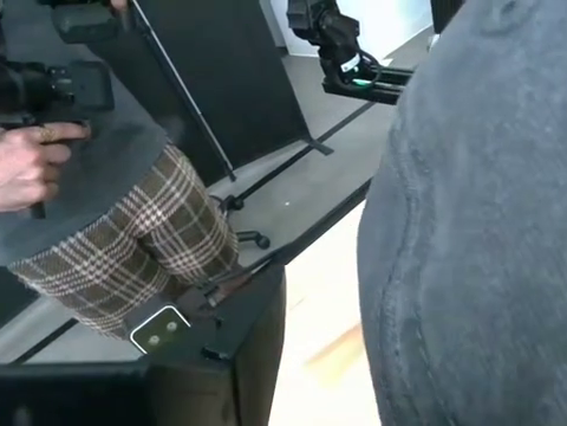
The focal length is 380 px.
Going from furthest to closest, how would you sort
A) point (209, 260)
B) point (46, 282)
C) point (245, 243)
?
point (245, 243), point (209, 260), point (46, 282)

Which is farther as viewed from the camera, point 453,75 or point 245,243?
point 245,243

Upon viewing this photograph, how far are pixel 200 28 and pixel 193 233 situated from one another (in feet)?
4.47

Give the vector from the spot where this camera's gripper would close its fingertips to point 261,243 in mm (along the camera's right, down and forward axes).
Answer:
(-104, 102, 1447)

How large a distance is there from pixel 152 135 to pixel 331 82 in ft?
1.14

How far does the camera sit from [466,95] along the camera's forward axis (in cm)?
6.3

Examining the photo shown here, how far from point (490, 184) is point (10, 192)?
50.4cm

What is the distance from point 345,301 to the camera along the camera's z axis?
0.34 m

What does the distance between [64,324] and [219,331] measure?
88.86 inches

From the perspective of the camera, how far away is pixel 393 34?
9.874 feet

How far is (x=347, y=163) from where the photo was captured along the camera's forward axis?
2.01 m

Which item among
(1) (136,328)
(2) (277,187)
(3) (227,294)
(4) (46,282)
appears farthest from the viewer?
(2) (277,187)

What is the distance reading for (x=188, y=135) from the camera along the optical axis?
1969mm

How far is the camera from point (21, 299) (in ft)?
7.05

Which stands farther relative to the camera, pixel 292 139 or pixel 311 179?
pixel 292 139

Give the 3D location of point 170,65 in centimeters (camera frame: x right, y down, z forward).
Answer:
(-52.0, -68.4, 181.9)

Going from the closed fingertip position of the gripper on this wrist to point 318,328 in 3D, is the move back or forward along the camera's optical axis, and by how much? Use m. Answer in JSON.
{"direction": "forward", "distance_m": 0.224}

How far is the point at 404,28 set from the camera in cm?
300.1

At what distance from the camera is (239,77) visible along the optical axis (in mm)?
1993

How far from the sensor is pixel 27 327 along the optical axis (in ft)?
6.83

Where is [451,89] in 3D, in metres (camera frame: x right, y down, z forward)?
(0.030, -0.022, 0.065)

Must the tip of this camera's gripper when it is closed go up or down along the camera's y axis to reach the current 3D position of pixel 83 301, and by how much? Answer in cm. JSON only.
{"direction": "down", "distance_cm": 14.2}

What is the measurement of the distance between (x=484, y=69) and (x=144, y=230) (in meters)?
0.75

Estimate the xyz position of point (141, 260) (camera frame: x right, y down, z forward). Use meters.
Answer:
(-0.273, 0.092, 0.764)

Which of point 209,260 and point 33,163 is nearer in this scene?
point 33,163

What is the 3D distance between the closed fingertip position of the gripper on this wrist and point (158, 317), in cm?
28.4

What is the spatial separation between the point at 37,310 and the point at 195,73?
59.82 inches
